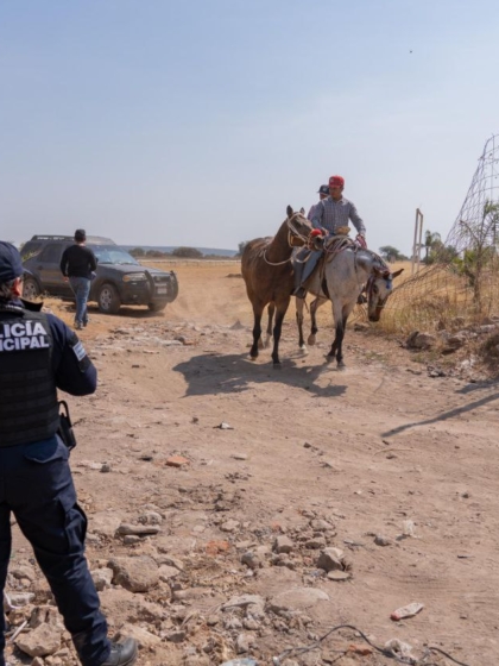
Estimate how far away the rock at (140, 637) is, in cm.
382.2
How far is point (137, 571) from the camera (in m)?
4.395
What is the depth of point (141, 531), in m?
5.027
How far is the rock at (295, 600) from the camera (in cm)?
414.1
